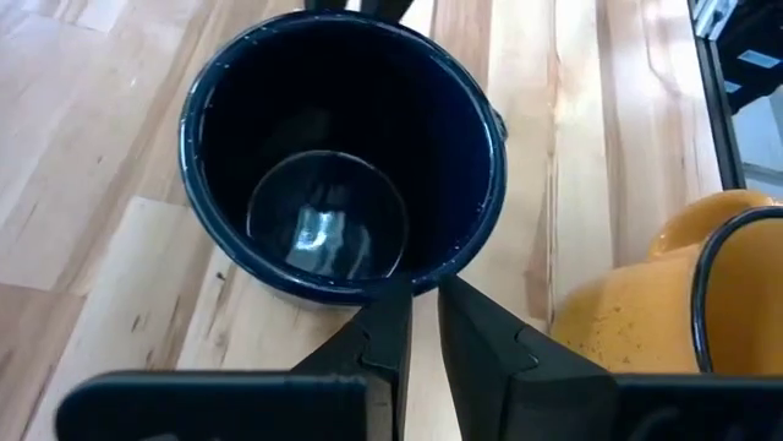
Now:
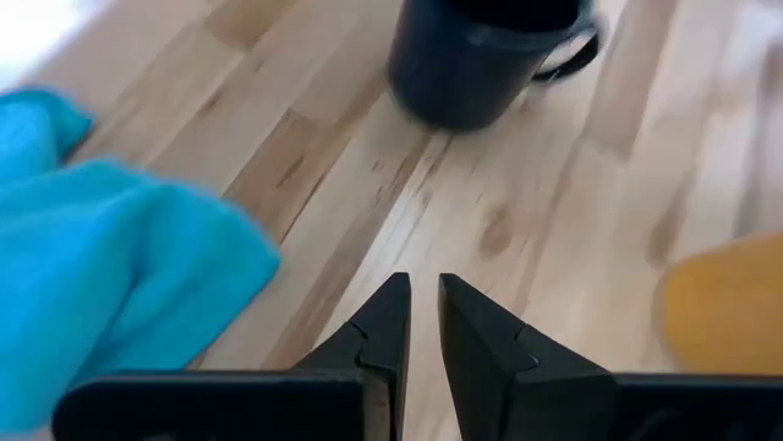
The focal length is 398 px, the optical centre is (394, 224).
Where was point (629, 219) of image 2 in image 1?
[495, 272]
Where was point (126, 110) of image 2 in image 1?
out of view
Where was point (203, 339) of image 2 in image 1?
out of view
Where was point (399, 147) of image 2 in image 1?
[167, 283]
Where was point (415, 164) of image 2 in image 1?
[195, 300]
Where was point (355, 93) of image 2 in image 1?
[85, 222]
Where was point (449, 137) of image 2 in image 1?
hidden
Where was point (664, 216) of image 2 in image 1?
[534, 251]
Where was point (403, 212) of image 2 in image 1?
hidden
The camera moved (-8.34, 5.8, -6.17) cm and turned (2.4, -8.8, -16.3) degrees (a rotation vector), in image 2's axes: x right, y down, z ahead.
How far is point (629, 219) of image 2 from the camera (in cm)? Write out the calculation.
Same point in image 1: (495, 272)
Lens distortion: small
Corrected for the turn = (495, 272) rotated by (-2.4, 8.8, 16.3) degrees = (542, 329)
Parallax in y = 329 - 219 = 110 px
Pixels from centre = 329 - 224 = 105 px
Depth = (focal length * move down - pixels from centre * move ahead) / parallax = (398 * 5.8 - 105 * (-6.17)) / 110 = (2308.4 - (-647.85)) / 110 = 2956.25 / 110 = 26.9 cm
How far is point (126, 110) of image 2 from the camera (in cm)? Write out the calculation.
Same point in image 1: out of view, so can't triangulate
Estimated depth ≈ 23.3 cm
